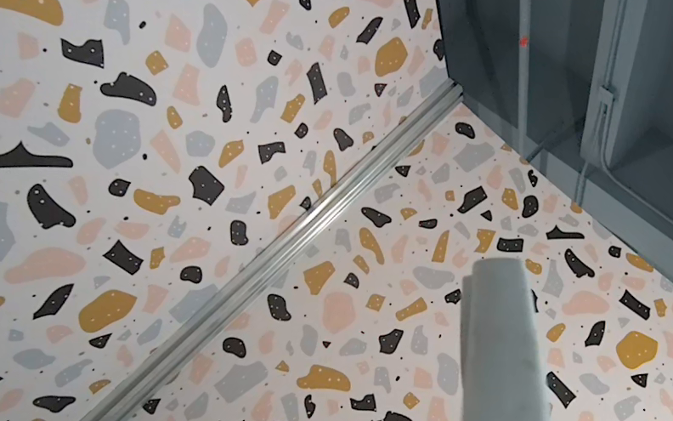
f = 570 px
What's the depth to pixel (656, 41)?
It's 257.8 centimeters away.
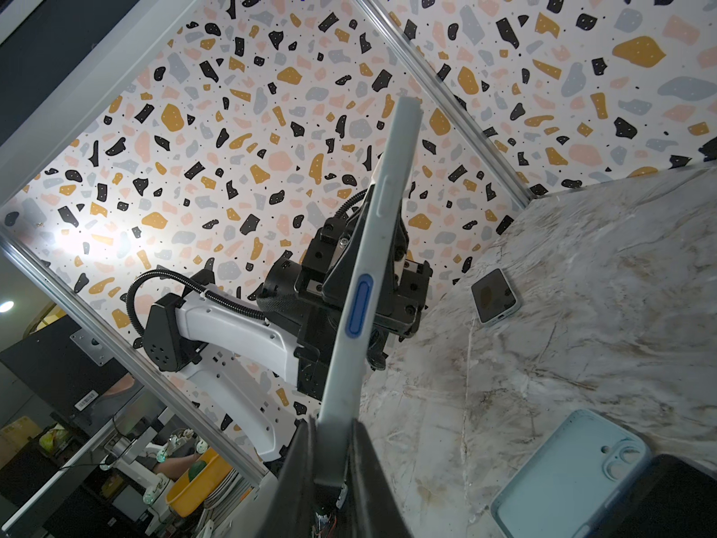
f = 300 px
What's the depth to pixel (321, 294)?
It's 22.2 centimeters away.
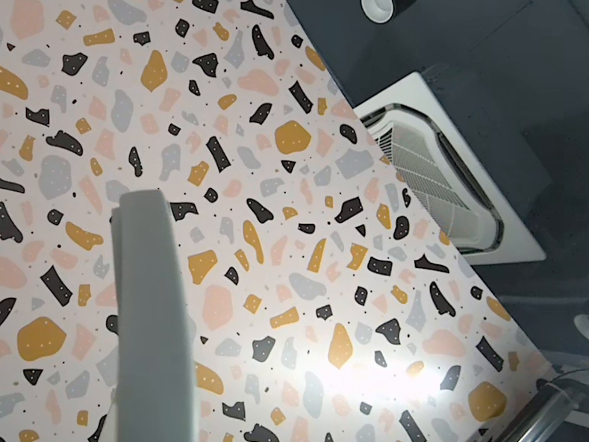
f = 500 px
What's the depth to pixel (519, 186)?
It's 258.5 centimeters away.
